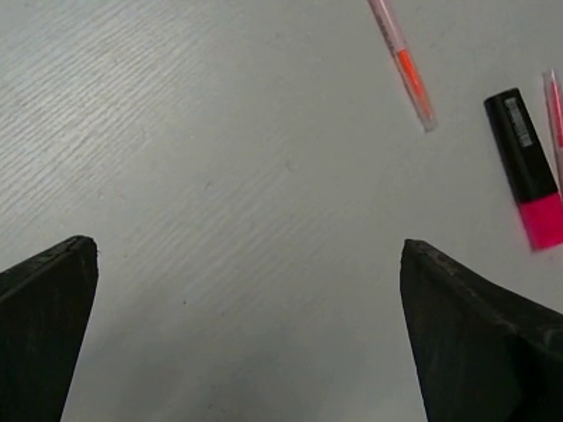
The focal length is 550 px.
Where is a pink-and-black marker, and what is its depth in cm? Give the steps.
Location: (539, 204)
Endpoints: (503, 93), (554, 245)
Size in the image = √((554 − 503)² + (245 − 93)²) = 160 px
Physical size ≈ 10.4 cm
Distance = focal length × physical size / size in the image = 550 × 10.4 / 160 = 35.8 cm
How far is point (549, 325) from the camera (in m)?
0.086
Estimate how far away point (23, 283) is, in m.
0.107
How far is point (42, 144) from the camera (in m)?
0.292
